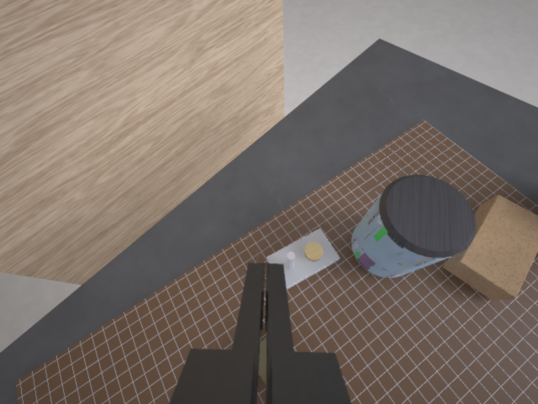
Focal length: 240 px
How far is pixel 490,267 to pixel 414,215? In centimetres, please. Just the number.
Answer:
13.3
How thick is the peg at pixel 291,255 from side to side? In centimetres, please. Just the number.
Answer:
0.8
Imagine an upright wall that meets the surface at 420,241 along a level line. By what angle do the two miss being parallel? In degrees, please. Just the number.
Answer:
89
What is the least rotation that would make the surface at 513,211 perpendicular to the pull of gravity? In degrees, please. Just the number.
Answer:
0
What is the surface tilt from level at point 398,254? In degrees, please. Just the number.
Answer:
90
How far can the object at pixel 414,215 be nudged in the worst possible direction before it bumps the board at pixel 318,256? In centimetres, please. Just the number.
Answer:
2.0
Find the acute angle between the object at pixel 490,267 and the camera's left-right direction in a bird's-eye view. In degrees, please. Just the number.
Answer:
48
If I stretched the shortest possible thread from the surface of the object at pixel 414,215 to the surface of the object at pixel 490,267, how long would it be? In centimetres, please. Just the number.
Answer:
3.2
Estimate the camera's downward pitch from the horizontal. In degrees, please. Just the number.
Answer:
64
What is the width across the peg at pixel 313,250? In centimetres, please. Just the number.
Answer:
2.1
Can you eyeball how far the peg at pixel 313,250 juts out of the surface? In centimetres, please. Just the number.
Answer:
0.9
